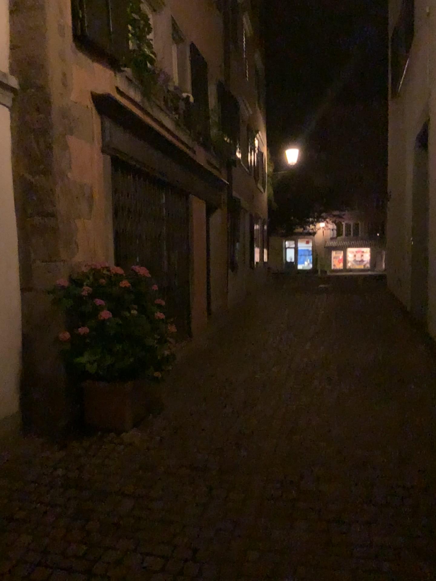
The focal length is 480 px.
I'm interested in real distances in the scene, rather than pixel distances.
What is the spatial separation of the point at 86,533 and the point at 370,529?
4.79ft

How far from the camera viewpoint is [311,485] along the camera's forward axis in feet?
9.60

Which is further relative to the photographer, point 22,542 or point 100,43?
point 100,43

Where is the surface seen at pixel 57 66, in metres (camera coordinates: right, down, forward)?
(-1.23, -1.68, 3.72)

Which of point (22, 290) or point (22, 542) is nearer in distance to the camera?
point (22, 542)

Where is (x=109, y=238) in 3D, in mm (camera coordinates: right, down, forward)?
(-985, -418, 4422)

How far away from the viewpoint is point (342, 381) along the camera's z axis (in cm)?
488

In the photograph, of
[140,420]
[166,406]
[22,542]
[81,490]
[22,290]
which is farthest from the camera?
[166,406]

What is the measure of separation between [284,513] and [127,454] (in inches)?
48.9

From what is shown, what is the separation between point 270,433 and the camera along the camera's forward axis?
371cm

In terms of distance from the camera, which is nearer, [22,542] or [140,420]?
[22,542]

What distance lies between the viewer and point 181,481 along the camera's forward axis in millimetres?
3031

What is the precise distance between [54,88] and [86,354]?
202cm

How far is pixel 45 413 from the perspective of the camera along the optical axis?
12.3ft

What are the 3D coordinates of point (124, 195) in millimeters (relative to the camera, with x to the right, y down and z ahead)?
(-910, -879, 4789)

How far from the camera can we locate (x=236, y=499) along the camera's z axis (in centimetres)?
282

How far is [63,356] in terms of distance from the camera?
363cm

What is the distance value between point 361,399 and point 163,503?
2225mm

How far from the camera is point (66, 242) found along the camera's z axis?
3.78 meters

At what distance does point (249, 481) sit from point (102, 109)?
3.24 meters

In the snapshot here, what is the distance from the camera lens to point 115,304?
3861 mm

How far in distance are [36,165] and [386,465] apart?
10.6 feet

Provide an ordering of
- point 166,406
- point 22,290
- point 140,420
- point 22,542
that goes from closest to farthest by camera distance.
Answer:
point 22,542 → point 22,290 → point 140,420 → point 166,406
